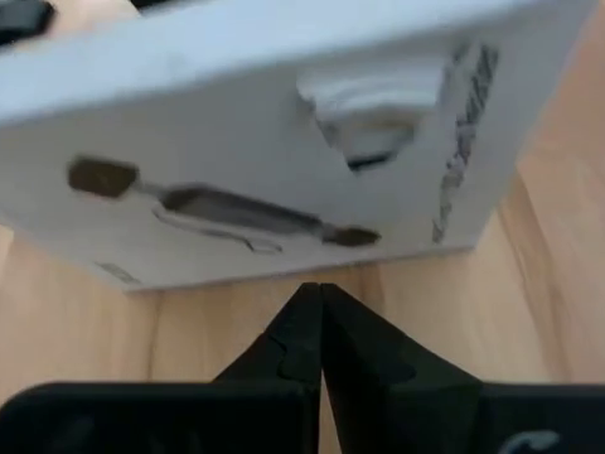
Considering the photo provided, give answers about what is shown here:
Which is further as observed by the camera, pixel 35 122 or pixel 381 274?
pixel 381 274

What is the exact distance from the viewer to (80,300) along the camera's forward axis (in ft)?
0.45

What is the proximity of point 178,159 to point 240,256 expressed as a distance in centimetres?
4.7

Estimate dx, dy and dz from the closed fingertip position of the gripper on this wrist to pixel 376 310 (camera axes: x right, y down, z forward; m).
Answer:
(0.018, 0.005, 0.012)

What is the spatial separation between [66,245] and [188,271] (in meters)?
0.04

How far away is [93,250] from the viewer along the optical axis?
104 mm

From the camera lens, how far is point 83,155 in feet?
0.23

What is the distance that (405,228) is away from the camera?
0.355ft

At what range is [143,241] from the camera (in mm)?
102

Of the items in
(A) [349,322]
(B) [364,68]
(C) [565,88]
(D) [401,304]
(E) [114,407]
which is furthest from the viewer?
(C) [565,88]

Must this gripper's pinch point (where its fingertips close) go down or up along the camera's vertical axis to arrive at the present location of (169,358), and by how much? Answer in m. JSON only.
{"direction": "down", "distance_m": 0.021}

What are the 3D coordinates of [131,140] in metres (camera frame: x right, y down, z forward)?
(-0.029, -0.015, 0.068)

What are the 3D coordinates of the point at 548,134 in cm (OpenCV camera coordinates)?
(8.1, -3.0, 13.9)

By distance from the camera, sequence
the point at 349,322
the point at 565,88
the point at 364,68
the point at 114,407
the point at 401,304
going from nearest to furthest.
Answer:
the point at 114,407, the point at 364,68, the point at 349,322, the point at 401,304, the point at 565,88

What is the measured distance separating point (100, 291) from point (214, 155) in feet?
0.30

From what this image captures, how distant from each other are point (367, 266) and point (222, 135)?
0.240 ft

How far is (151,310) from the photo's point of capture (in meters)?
0.13

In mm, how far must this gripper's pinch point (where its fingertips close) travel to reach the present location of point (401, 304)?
28

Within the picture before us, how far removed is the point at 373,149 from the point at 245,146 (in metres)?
0.02

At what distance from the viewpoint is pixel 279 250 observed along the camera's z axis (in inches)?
4.48

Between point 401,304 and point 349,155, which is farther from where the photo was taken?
point 401,304

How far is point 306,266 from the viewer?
127 mm

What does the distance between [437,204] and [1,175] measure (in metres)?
0.09

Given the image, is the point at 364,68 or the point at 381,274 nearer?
the point at 364,68

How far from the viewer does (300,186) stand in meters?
0.09

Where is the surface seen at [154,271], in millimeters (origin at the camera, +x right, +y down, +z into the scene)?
(-44, 13, 120)

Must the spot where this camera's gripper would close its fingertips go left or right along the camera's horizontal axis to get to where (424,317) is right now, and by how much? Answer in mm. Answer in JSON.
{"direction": "right", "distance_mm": 31}
